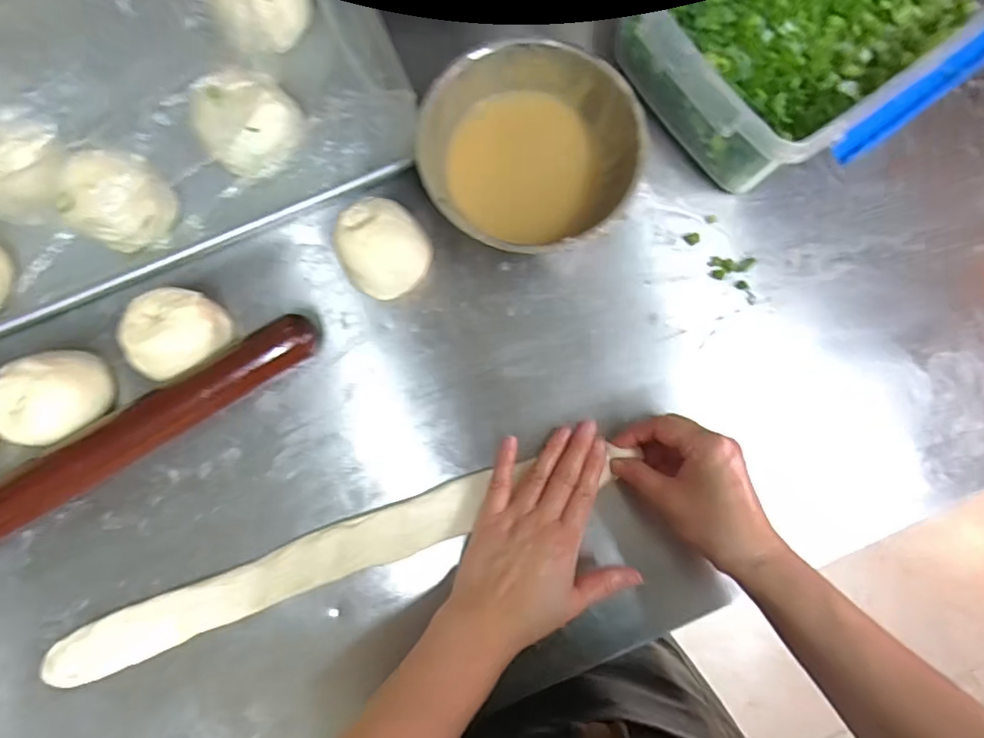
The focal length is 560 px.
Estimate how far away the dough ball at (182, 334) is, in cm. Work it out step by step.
Opposite edges: (127, 362), (224, 309)
True span ≈ 8.7 cm
Span in pixels = √((224 - 127)² + (362 - 309)²) = 111 px
Distance = focal length · true span / span in pixels = 560 · 8.7 / 111 = 43.9 cm
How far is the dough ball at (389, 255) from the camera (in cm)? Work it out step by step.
Opposite edges: (353, 203), (411, 290)
True span ≈ 8.4 cm
Span in pixels = √((411 - 353)² + (290 - 203)²) = 105 px
Distance = focal length · true span / span in pixels = 560 · 8.4 / 105 = 44.8 cm
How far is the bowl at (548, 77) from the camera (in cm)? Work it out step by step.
Opposite edges: (414, 146), (646, 146)
True span ≈ 18.6 cm
Span in pixels = 646 - 414 = 232 px
Distance = focal length · true span / span in pixels = 560 · 18.6 / 232 = 44.9 cm
